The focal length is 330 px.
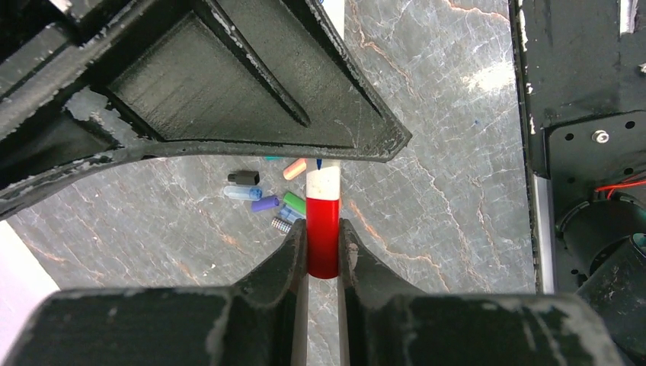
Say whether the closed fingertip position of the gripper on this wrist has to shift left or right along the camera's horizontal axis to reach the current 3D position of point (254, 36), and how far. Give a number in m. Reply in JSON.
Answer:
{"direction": "left", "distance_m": 0.020}

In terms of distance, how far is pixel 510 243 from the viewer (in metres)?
0.329

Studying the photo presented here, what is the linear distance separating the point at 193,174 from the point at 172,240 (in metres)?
0.116

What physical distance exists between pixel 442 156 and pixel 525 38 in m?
0.112

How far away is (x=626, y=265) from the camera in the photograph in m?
0.193

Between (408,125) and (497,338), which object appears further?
(408,125)

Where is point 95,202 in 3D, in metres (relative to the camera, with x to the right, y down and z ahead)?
(-0.311, 0.025, 0.436)

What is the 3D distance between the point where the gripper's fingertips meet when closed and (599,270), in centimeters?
19.4

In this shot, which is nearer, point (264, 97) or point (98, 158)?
point (98, 158)

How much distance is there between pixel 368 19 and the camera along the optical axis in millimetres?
269

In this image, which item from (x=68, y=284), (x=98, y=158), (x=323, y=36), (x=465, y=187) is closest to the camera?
(x=98, y=158)

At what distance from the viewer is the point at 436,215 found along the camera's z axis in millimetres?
333

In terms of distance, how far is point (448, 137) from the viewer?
0.974 feet

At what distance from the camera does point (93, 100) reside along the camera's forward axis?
0.255 ft

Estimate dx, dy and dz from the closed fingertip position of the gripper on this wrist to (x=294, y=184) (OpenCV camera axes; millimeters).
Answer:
(-34, -18, 205)

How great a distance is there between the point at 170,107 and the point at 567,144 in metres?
0.302

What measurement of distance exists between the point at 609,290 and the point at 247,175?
0.311m

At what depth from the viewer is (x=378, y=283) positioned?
3.07 inches

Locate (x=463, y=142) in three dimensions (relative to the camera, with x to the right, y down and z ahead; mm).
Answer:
(122, -38, 296)

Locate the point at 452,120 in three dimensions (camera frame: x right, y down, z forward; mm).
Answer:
(109, -56, 290)

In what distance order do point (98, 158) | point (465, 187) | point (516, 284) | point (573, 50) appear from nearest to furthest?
point (98, 158)
point (573, 50)
point (465, 187)
point (516, 284)

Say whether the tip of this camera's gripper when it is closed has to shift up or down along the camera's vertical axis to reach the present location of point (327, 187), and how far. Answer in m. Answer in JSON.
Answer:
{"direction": "up", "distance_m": 0.017}

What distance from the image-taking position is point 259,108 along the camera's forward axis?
10.1cm

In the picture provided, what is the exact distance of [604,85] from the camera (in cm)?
25.0

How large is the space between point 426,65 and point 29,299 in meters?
0.684

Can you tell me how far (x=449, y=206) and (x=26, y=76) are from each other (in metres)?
0.319

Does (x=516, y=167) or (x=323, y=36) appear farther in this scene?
(x=516, y=167)
